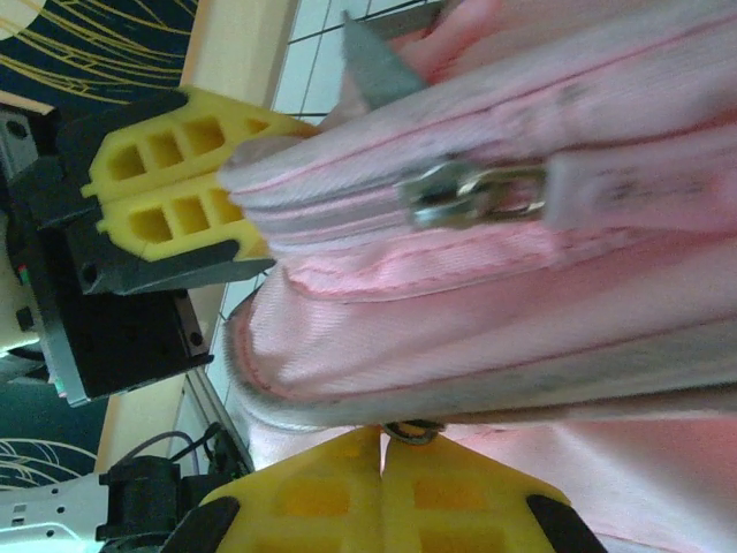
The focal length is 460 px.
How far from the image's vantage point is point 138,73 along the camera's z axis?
0.62m

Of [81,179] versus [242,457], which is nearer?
[81,179]

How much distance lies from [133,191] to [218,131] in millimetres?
29

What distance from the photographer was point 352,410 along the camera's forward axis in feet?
0.26

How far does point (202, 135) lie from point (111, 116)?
0.084 feet

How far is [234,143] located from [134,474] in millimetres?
443

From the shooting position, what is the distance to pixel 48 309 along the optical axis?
0.416ft

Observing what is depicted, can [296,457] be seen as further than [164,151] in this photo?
No

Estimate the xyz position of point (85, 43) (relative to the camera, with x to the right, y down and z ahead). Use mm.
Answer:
(-365, -308, 582)

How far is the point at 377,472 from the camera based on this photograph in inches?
2.76

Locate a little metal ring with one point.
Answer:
(415, 432)

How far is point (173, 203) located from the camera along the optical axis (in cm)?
12.4

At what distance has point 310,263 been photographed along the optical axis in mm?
86

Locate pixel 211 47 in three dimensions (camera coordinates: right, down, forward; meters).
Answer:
(-0.228, -0.339, 0.654)

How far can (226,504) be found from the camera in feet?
0.21

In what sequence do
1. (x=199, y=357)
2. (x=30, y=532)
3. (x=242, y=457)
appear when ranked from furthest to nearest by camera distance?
(x=242, y=457) → (x=30, y=532) → (x=199, y=357)

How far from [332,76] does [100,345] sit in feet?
1.47

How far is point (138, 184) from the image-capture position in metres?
0.12
